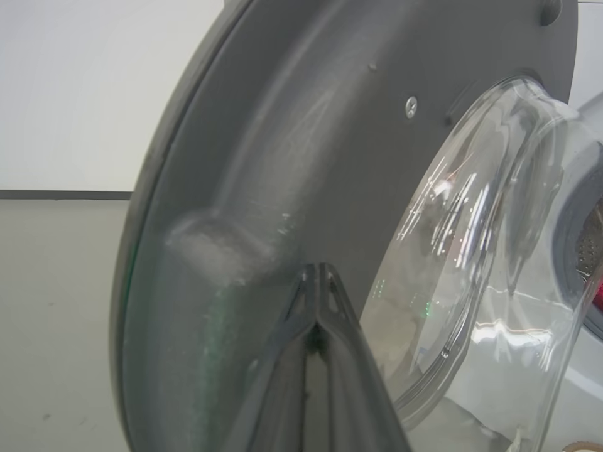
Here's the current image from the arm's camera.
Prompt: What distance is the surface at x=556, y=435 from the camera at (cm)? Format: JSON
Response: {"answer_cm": 45.3}

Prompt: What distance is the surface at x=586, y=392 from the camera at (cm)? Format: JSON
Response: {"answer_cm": 40.5}

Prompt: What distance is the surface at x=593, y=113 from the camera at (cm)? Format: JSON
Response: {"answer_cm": 34.1}

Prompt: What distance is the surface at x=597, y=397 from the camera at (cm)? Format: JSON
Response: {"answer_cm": 39.7}

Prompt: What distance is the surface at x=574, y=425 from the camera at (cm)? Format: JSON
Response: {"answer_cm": 43.1}

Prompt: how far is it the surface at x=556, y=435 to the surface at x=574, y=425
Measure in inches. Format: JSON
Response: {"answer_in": 1.6}

